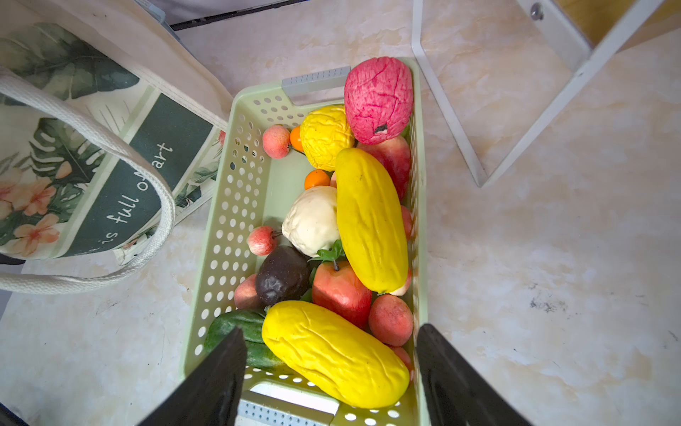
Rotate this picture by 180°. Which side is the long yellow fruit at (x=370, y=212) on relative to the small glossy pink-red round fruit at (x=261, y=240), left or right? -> Left
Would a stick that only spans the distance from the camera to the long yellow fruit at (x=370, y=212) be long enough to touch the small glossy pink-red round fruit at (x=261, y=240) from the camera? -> No
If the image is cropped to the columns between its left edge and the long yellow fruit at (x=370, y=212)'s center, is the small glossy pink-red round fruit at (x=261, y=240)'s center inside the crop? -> Yes
